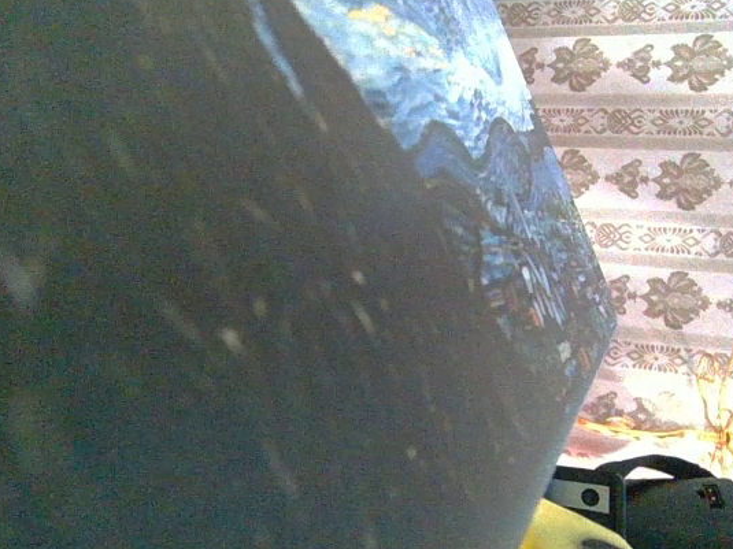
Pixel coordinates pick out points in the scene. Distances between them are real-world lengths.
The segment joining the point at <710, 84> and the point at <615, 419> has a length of 41.4 centimeters.
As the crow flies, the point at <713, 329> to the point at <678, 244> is 10.6 centimeters.
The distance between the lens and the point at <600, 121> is 66.5 centimeters.
